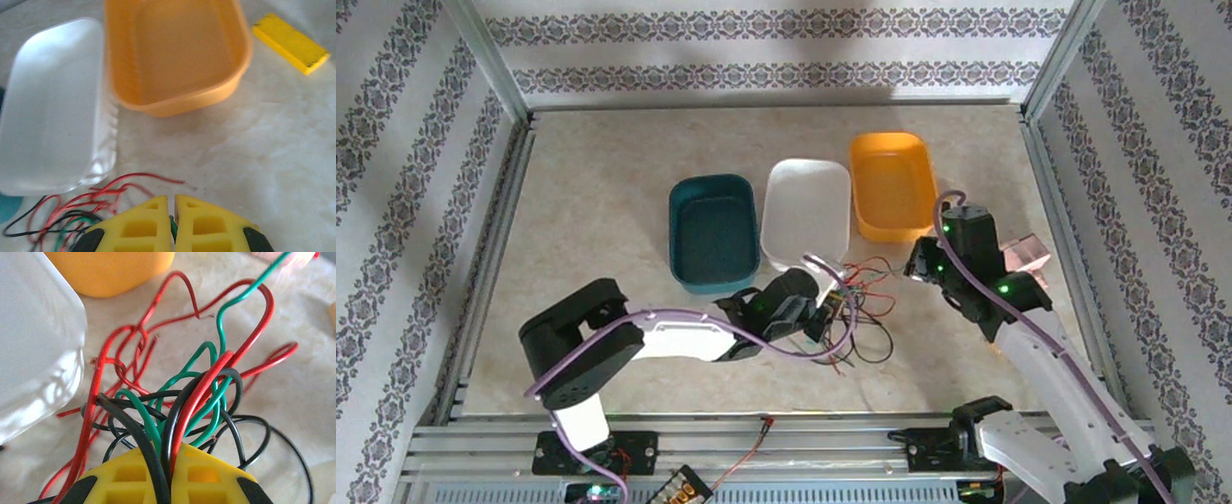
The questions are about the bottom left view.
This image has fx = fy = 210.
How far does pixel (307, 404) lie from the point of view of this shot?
20.2cm.
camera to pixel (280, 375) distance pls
21.4cm.
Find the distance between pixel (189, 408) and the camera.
7.4cm.
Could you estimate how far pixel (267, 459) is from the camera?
16.9cm.
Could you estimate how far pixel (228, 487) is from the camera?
5.8cm.
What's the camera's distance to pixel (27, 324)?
18.5cm.
